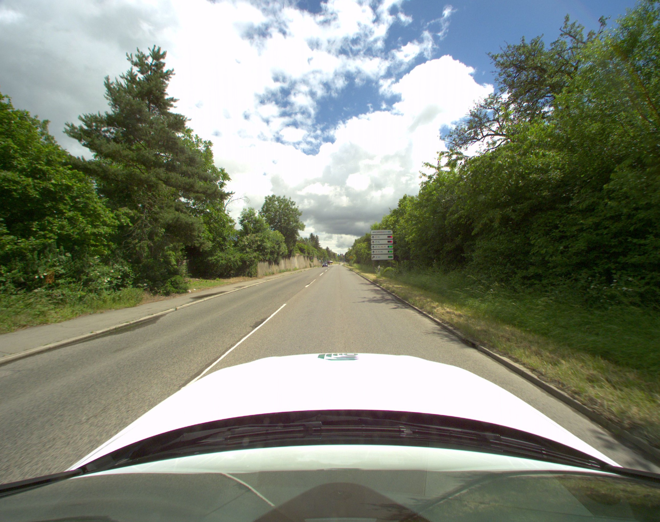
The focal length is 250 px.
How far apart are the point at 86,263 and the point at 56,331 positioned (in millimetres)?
3076

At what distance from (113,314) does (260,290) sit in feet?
23.9

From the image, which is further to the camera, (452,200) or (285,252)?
(285,252)

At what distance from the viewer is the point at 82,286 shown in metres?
8.81

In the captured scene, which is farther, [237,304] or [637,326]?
[237,304]

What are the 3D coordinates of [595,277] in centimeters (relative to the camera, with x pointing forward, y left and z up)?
(648, -686, -45)

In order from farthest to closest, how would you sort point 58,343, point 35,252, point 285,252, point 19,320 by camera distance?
point 285,252 → point 35,252 → point 19,320 → point 58,343

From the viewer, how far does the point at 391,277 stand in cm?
2095

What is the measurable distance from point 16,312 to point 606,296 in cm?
1449

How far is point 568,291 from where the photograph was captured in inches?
260

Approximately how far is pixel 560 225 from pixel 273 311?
8808 mm

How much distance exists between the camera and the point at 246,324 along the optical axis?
20.9 feet

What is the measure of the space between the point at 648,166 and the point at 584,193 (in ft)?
4.25

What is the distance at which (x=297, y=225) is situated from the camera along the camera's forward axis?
135 ft

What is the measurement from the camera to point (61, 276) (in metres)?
8.11

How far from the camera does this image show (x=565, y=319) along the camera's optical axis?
5162 millimetres

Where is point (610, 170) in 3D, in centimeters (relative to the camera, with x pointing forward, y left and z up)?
(606, -676, 216)

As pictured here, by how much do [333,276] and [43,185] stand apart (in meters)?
19.8

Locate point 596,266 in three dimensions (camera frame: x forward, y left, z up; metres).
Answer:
(6.33, -6.73, -0.17)

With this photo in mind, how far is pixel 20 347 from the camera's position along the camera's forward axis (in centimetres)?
511

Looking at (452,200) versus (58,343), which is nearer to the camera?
(58,343)

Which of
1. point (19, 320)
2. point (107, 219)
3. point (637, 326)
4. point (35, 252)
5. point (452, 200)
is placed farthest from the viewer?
point (452, 200)

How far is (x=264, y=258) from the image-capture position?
93.2ft
